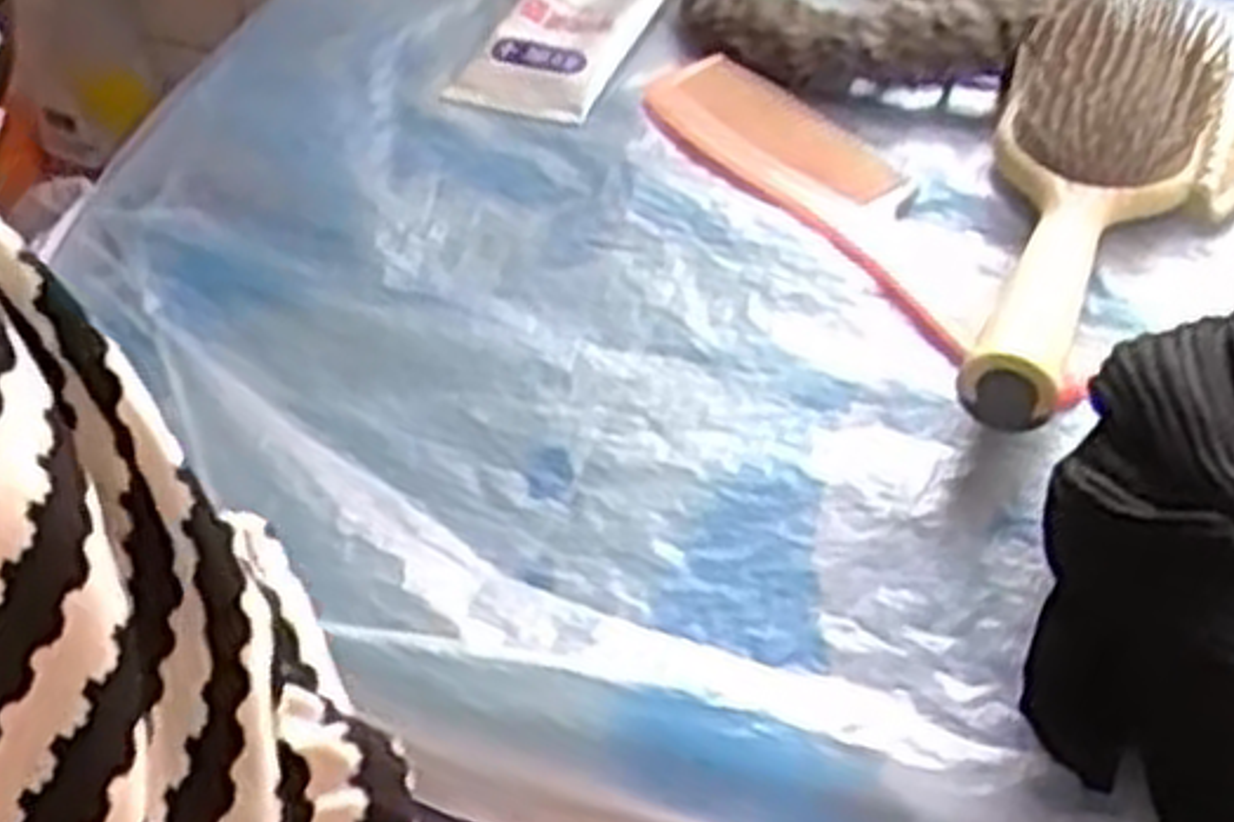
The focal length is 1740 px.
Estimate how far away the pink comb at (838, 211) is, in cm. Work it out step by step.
Edge pixels: (646, 85), (967, 339)
True span ≈ 13.9 cm
Apparent span = √((967 - 646)² + (339 - 85)²) = 409 px
Distance = focal length · true span / apparent span = 1740 · 13.9 / 409 = 59.1 cm
